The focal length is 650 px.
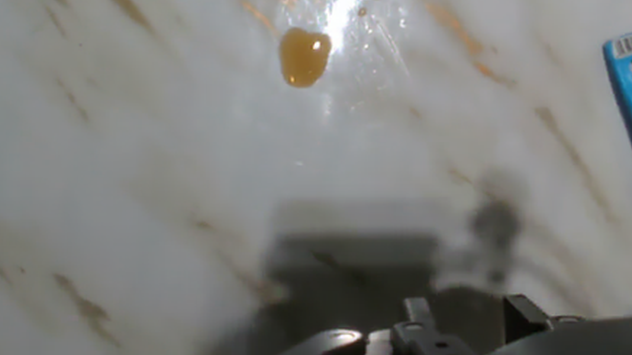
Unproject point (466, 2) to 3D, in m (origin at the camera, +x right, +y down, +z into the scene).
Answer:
(0.087, -0.102, 0.374)

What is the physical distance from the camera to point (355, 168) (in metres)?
0.383

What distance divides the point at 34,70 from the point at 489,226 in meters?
0.276

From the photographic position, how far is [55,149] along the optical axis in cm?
38.3

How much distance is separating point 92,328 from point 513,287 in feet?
0.817

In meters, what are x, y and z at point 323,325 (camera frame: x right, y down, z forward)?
(0.005, 0.088, 0.391)

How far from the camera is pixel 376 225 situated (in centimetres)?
38.6

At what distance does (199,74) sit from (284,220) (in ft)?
0.320

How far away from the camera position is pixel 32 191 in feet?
1.263

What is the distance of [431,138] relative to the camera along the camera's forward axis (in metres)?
0.381

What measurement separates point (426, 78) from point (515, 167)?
2.93 inches

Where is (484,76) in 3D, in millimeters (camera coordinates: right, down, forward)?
(99, -59, 378)

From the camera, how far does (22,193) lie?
38.5cm

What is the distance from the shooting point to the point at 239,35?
0.376 m

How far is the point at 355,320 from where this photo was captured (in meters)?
0.391

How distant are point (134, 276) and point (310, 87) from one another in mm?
150

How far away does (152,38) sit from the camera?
14.84 inches

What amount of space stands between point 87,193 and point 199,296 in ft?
0.285
